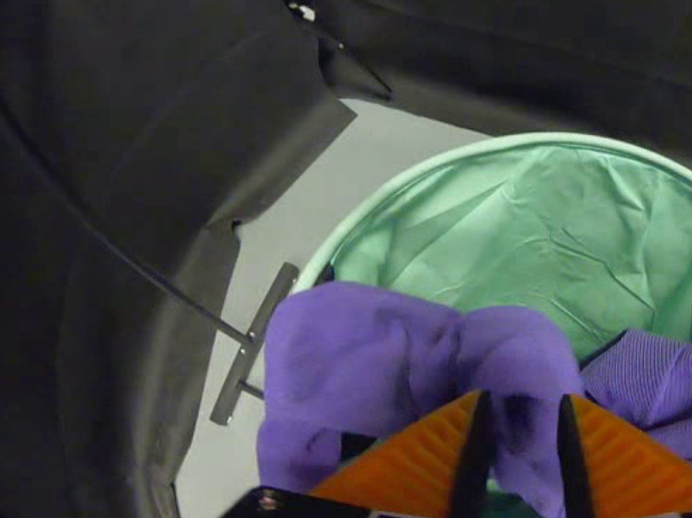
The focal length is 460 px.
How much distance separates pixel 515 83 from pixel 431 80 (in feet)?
0.482

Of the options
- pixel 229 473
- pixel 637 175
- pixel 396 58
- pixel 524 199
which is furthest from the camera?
pixel 396 58

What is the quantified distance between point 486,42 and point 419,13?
0.121 m

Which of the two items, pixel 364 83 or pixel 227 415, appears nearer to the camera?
pixel 227 415

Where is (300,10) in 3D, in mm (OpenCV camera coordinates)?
(-116, -445, 646)

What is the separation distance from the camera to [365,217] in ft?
0.986

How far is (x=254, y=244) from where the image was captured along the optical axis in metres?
0.708

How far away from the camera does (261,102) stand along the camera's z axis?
0.692 metres

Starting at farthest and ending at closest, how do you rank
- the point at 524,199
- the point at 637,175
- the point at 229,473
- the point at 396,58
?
the point at 396,58 > the point at 229,473 > the point at 524,199 > the point at 637,175

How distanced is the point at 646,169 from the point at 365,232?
0.702ft

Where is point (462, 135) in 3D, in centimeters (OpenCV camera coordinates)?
(19.1, -23.9, 72.1)

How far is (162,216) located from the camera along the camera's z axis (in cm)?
65.8

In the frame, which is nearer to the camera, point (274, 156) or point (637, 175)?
point (637, 175)

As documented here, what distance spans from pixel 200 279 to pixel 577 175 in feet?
1.889

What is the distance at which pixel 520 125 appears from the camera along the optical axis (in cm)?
69.6

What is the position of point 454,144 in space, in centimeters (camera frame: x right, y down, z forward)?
(17.6, -21.9, 71.8)

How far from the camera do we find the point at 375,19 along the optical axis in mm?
638

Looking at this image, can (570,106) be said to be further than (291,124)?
No

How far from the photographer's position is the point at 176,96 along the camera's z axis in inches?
23.29

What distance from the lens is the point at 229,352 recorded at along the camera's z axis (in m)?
0.651

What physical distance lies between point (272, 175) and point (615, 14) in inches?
23.43

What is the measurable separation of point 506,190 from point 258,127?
1.655 feet

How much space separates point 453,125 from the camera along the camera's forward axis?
73.2 centimetres
